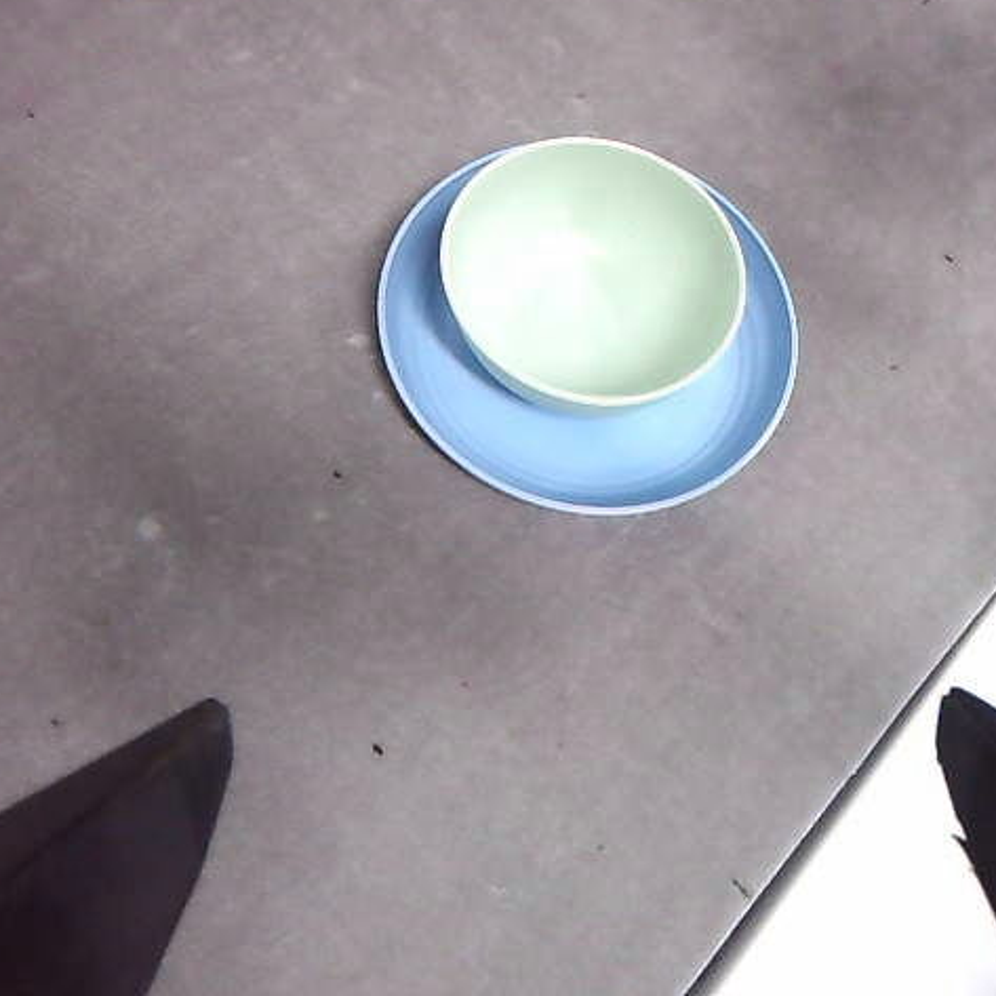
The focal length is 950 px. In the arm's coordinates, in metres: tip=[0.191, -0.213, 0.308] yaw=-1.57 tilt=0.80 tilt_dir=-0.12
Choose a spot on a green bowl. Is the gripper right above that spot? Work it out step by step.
Green bowl: at (592, 270)
Going straight down, the gripper lands at: (508, 870)
Error right in the image ≈ 0.033 m
Error up in the image ≈ 0.282 m
Image right, in the arm's axes = (cos(yaw), sin(yaw)) = (cos(-1.57), sin(-1.57)) = (0.001, -1.000)
Image up, in the arm's axes = (-sin(yaw), cos(yaw)) = (1.000, 0.001)
Move = error right × image right + error up × image up = 0.033 × (0.001, -1.000) + 0.282 × (1.000, 0.001) = (0.282, -0.033) m
Target = tip + move = (0.191, -0.213) + (0.282, -0.033) = (0.473, -0.246) m
Distance to move = √(0.282² + (-0.033)²) = 0.284 m
Lined up (within 0.02 m)? 0.284 ≥ 0.02, so no
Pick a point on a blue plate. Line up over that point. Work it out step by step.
Blue plate: at (731, 417)
Going straight down, the gripper lands at: (508, 870)
Error right in the image ≈ 0.101 m
Error up in the image ≈ 0.203 m
Image right, in the arm's axes = (cos(yaw), sin(yaw)) = (cos(-1.57), sin(-1.57)) = (0.001, -1.000)
Image up, in the arm's axes = (-sin(yaw), cos(yaw)) = (1.000, 0.001)
Move = error right × image right + error up × image up = 0.101 × (0.001, -1.000) + 0.203 × (1.000, 0.001) = (0.203, -0.101) m
Target = tip + move = (0.191, -0.213) + (0.203, -0.101) = (0.394, -0.314) m
Distance to move = √(0.203² + (-0.101)²) = 0.227 m
Lined up before the move (within 0.02 m)? 0.227 ≥ 0.02, so no
